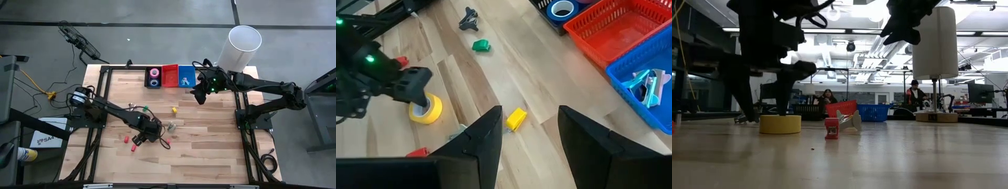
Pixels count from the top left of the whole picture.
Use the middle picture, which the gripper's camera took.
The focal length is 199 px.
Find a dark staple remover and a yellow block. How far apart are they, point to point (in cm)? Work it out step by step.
Dark staple remover: pixel (468, 19), depth ~ 47.5 cm
Yellow block: pixel (515, 118), depth ~ 33.3 cm
Difference in the image plane ~ 23.8 cm
Depth difference = 47.5 - 33.3 = 14.2 cm
Straight-line distance = sqrt(difference in the image plane**2 + depth difference**2) = sqrt(23.8**2 + 14.2**2) = 27.7 cm
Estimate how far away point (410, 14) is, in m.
0.558
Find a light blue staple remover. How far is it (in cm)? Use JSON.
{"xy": [646, 85], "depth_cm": 28.6}
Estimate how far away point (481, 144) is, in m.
0.065
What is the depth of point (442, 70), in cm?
45.5
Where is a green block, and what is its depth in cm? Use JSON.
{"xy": [479, 45], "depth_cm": 42.7}
